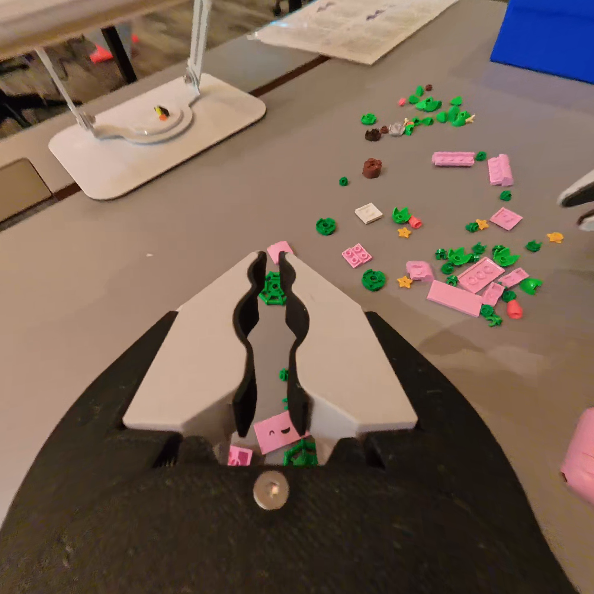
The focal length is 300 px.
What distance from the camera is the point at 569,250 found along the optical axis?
230 mm

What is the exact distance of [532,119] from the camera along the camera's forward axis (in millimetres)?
314

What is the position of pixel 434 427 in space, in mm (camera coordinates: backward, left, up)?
(-67, -29, -28)

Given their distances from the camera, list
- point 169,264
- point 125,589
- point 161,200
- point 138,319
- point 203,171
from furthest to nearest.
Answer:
point 203,171
point 161,200
point 169,264
point 138,319
point 125,589

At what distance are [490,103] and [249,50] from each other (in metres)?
0.344

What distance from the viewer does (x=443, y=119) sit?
12.41 inches

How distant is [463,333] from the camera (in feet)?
0.656

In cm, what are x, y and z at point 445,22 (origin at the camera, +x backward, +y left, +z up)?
(-44.9, -21.9, 41.0)

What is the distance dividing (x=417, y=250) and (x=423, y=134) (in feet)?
0.512

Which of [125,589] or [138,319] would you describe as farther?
[138,319]

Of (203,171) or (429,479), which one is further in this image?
(203,171)

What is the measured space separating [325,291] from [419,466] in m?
0.059

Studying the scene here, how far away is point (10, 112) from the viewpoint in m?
1.455

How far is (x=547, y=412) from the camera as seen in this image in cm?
17.5

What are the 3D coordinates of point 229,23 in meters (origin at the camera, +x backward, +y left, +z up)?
(-2.343, 0.563, 2.243)

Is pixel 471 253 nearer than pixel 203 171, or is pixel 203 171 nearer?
pixel 471 253

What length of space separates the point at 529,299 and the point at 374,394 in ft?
0.638

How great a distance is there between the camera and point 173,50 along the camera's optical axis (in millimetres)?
2171

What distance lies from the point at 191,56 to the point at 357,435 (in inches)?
16.72

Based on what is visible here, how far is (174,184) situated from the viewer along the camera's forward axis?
0.287 m

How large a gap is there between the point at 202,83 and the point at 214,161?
0.573 feet

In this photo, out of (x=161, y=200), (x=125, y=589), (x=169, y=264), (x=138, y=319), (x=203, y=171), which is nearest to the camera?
(x=125, y=589)

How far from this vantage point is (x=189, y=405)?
67 millimetres
